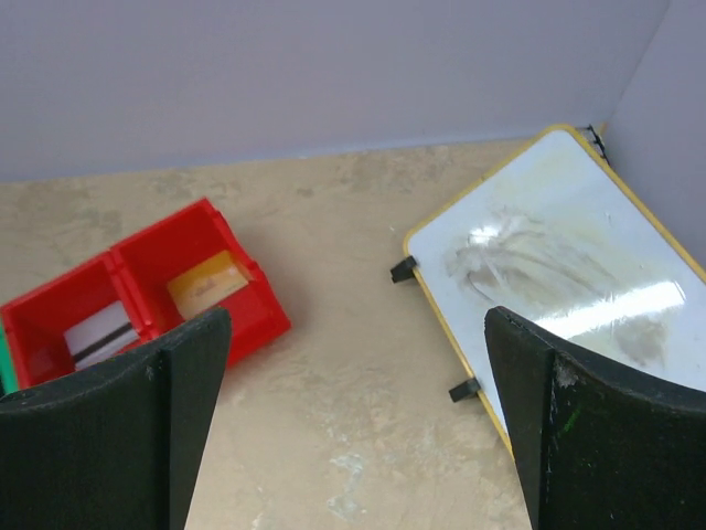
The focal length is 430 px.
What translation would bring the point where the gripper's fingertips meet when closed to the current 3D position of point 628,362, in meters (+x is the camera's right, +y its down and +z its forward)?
(0.224, 0.061, 0.207)

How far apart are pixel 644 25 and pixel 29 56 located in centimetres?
71.3

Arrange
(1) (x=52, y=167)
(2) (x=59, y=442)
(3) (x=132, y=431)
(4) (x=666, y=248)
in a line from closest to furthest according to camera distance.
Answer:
(2) (x=59, y=442)
(3) (x=132, y=431)
(4) (x=666, y=248)
(1) (x=52, y=167)

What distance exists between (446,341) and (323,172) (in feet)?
0.974

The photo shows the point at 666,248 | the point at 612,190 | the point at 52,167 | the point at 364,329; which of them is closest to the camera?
the point at 666,248

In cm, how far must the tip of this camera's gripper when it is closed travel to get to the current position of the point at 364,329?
33.9

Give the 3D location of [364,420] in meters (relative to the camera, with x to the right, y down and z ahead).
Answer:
(0.004, 0.150, 0.434)

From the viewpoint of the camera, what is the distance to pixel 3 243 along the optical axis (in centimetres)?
59.2

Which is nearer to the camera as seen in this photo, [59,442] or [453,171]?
[59,442]

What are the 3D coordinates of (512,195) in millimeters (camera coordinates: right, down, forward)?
(154, -76, 438)

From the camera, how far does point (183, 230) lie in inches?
19.69

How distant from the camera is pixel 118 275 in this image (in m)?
0.451

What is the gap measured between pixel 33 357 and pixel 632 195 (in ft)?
1.948

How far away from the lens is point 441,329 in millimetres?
477

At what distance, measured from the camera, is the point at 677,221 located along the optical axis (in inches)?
19.24

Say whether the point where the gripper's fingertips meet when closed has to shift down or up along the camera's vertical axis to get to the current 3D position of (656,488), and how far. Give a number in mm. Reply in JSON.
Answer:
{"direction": "down", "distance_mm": 18}

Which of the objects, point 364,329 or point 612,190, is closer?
point 612,190

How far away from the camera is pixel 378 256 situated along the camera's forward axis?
0.533m

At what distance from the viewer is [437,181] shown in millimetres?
589

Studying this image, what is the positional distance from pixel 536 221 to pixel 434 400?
0.672ft

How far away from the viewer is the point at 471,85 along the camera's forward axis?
55.6cm

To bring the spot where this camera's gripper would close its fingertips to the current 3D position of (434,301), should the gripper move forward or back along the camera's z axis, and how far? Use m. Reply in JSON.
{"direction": "forward", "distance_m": 0.303}

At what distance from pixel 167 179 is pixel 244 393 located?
354 mm

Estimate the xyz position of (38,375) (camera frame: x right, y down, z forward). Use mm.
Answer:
(-311, 101, 413)

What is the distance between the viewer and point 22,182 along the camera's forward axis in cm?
65.2

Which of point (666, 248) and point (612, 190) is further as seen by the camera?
point (612, 190)

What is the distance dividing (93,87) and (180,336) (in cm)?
56.5
